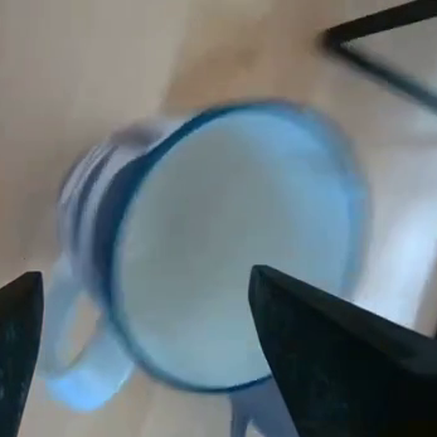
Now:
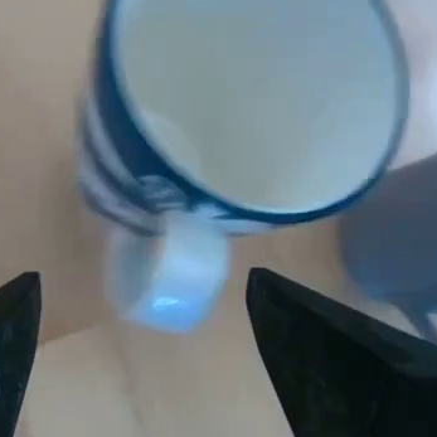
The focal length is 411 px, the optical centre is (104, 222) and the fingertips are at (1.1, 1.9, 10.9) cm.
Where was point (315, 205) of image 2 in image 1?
[210, 382]
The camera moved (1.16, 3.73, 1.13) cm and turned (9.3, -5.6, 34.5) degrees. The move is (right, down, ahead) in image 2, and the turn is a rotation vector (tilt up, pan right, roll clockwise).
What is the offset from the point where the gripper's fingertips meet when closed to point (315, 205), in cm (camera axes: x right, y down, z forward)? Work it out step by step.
In image 1: (210, 382)
Lens distortion: small
With the camera's turn undone = (210, 382) rotated by (-9.3, 5.6, -34.5) degrees = (362, 355)
Disparity in y = 355 - 205 = 150 px
Pixels from centre = 355 - 222 = 133 px
Depth = (focal length · move down - pixels from centre · move ahead) / disparity = (411 · 3.73 - 133 · 1.13) / 150 = (1533.03 - 150.29) / 150 = 1382.74 / 150 = 9.2 cm
Right of the camera = (x - centre x) · depth / focal length = (315 - 104) · 9.2 / 411 = 4.7 cm
Down from the camera = (y - centre y) · depth / focal length = (205 - 222) · 9.2 / 411 = -0.4 cm
Offset = (right, down, depth) - fingertips = (4.7, -0.4, 9.2) - (1.1, 1.9, 10.9) = (3.6, -2.3, -1.7) cm
Is that point where the fingertips would close? no
